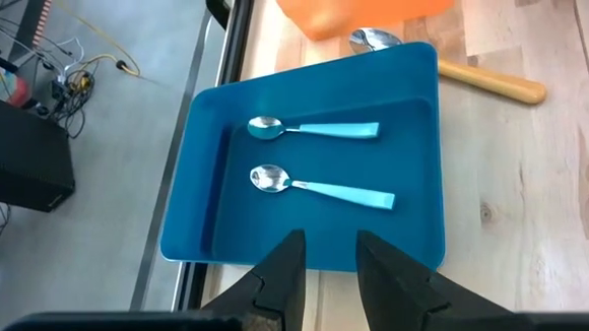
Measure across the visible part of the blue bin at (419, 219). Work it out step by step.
Physical span: about 25.9 cm
Edges: (179, 155), (439, 148)
Apparent span = sqrt((439 - 179)^2 + (155 - 148)^2) = 260 px
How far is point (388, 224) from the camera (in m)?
0.295
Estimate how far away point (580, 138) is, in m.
0.251
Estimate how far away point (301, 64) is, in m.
0.401
